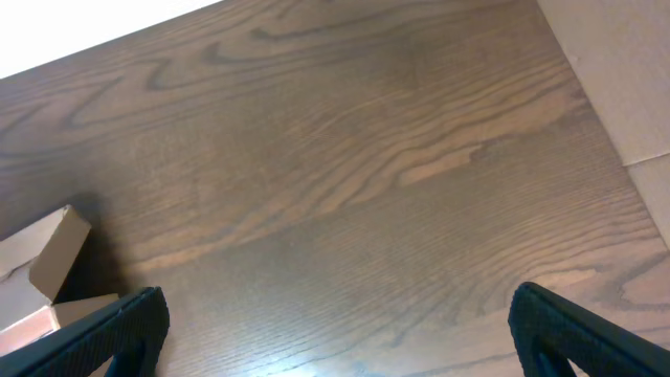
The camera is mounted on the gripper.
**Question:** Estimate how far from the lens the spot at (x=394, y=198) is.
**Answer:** That's 43.7 centimetres.

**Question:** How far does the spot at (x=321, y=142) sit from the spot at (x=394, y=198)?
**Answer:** I'd say 12.0 centimetres.

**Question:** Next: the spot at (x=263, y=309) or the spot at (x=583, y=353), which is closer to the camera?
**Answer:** The spot at (x=583, y=353) is in front.

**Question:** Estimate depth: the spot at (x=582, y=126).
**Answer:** Looks like 43.5 centimetres.

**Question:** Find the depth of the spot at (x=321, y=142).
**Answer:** About 45.5 centimetres.

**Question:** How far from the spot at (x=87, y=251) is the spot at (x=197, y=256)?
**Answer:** I'd say 15.3 centimetres.

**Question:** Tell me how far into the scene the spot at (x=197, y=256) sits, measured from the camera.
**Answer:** It's about 44.1 centimetres away.

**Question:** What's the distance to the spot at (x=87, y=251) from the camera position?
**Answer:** Roughly 45.1 centimetres.

